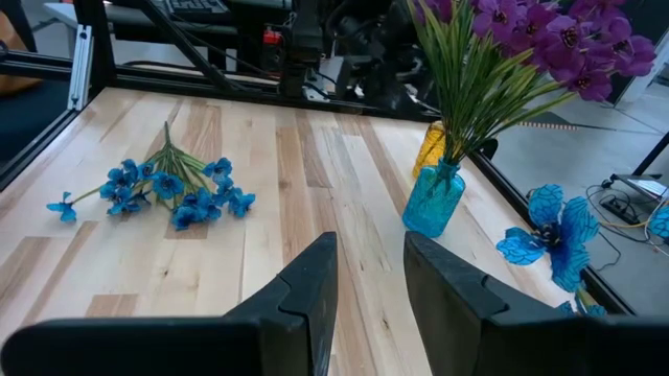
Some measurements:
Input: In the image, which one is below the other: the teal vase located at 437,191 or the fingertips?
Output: the fingertips
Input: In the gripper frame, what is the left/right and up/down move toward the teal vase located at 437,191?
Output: right by 11.8 cm and down by 10.5 cm
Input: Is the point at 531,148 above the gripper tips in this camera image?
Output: yes
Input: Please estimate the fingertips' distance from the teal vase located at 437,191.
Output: 35.9 cm
